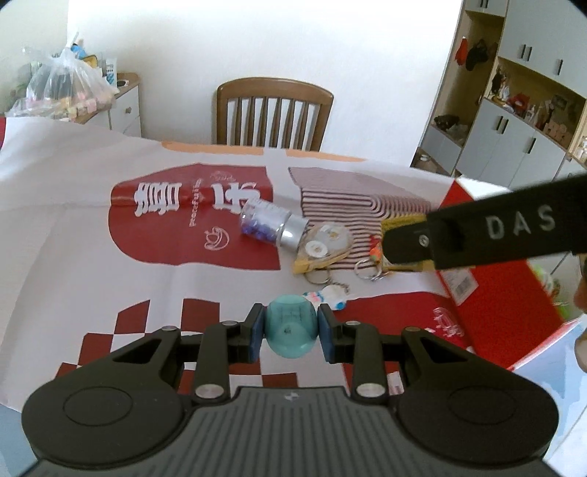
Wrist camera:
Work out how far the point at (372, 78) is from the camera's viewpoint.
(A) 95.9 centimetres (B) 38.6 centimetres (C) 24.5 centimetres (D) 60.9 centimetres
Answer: A
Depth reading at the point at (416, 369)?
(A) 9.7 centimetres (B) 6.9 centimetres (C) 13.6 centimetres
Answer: B
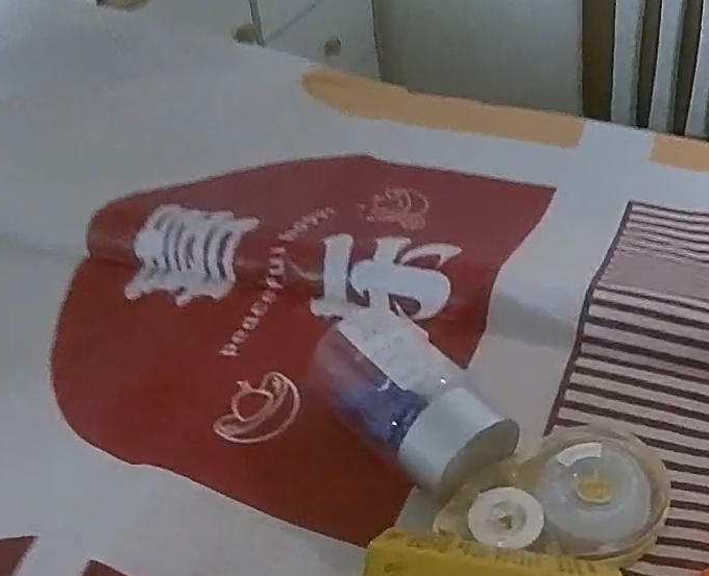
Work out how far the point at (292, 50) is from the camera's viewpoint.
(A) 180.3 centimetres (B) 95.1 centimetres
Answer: B
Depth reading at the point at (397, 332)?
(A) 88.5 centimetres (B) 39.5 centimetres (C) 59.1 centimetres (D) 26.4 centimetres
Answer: D
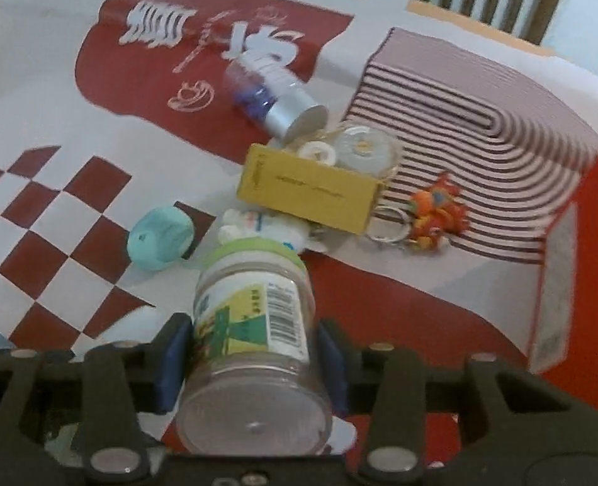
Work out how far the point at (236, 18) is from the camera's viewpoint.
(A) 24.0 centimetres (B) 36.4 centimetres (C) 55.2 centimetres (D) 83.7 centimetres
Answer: B
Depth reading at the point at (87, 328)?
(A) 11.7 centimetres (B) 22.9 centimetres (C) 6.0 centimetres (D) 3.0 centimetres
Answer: B
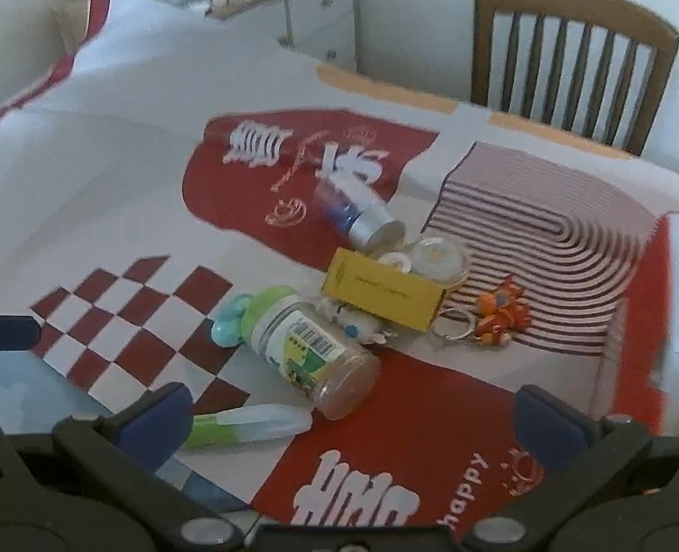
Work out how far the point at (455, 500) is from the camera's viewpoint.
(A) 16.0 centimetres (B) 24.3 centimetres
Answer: B
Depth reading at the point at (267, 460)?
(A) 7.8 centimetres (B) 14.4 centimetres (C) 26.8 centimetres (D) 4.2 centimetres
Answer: C
